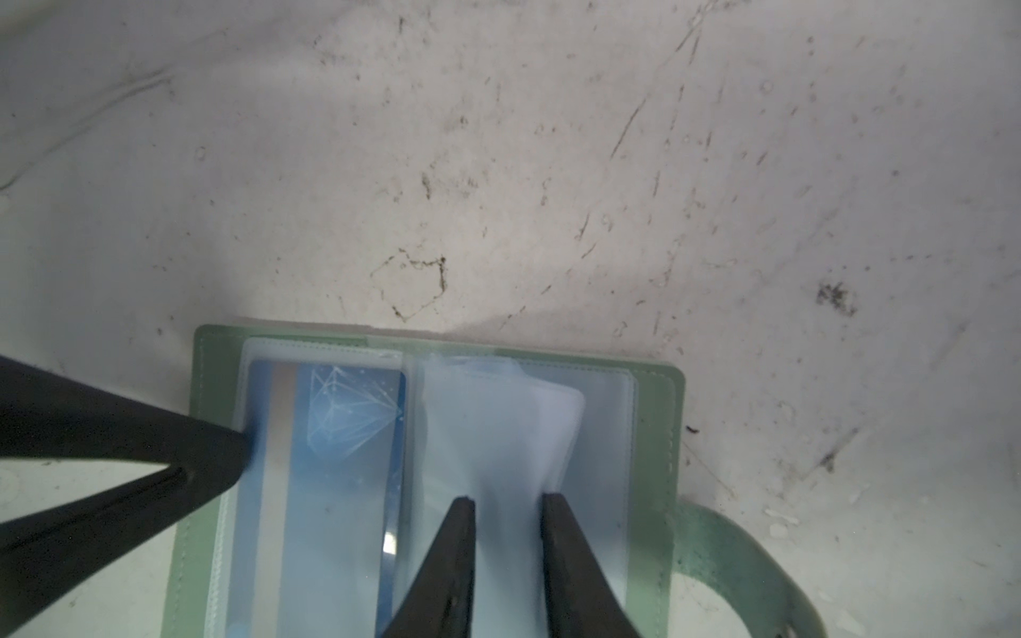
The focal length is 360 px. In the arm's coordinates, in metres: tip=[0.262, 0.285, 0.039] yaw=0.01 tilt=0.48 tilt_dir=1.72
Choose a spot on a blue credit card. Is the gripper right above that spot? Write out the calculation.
Blue credit card: at (342, 431)
Going straight down, the gripper lands at: (511, 477)
Offset right in the picture ≈ -0.056 m
Offset up in the picture ≈ 0.015 m
Picture right, in the arm's axes = (cos(yaw), sin(yaw)) = (cos(0.01), sin(0.01)) = (1.000, 0.010)
Picture up, in the arm's axes = (-sin(yaw), cos(yaw)) = (-0.010, 1.000)
Move = offset right × picture right + offset up × picture up = -0.056 × (1.000, 0.010) + 0.015 × (-0.010, 1.000) = (-0.056, 0.014) m
Target = tip + move = (0.262, 0.285) + (-0.056, 0.014) = (0.206, 0.299) m
Distance to move = √((-0.056)² + 0.014²) = 0.058 m
Lined up (within 0.02 m)? 0.058 ≥ 0.02, so no
